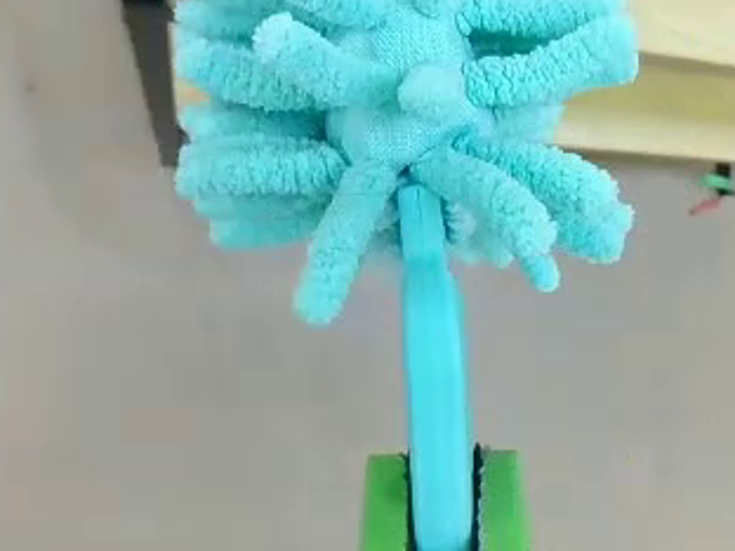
**Find out if pixel (451,170) is farther than 70 mm from the camera
Reply YES or NO.**
YES

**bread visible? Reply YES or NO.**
NO

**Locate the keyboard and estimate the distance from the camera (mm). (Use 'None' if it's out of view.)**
None

**The teal duster @ (396,1) is how far from the camera (mm)? (Use 'None' if it's out of view.)**
about 137 mm

